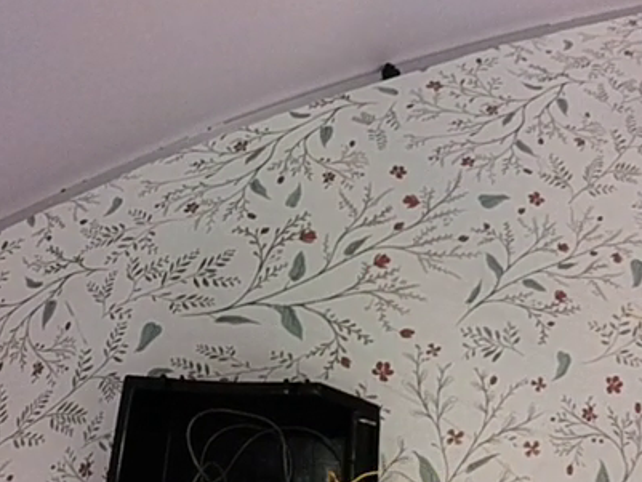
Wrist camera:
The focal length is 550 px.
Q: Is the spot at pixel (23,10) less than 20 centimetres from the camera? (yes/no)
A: no
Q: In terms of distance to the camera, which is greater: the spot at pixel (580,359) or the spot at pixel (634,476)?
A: the spot at pixel (580,359)
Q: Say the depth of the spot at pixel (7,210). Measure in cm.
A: 58.0 centimetres
